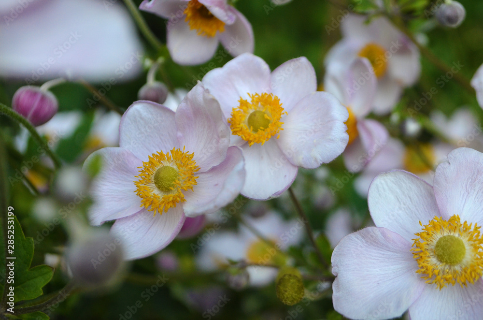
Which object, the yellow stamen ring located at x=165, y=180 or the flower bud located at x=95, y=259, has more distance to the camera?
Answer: The yellow stamen ring.
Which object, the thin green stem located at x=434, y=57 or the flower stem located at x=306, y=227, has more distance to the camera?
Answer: The thin green stem.
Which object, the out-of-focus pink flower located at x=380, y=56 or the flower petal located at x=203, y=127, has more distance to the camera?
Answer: The out-of-focus pink flower.
